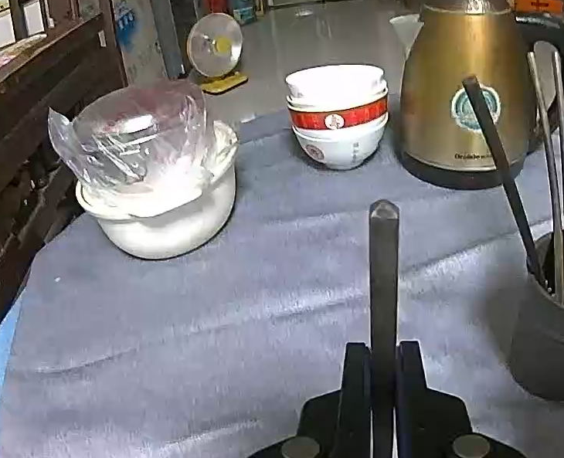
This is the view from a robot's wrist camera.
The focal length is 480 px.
Tell me the distance between the camera and the spot at <63, 405>. [mm]
359 millimetres
Tell me the distance between the camera and the spot at <351, 23>. [mm]
3446 millimetres
Tell me the distance between the camera and the spot at <361, 445>. [mm]
81 millimetres
Tell me the distance between the camera and the spot at <272, 171>. [mm]
595 millimetres
Tell me the distance between the camera and the spot at <308, 342>. [mm]
376 millimetres
Tell me the distance between the camera and the spot at <439, 49>. [mm]
437 millimetres
camera to the spot at <358, 94> distance pls
[mm]
498 millimetres
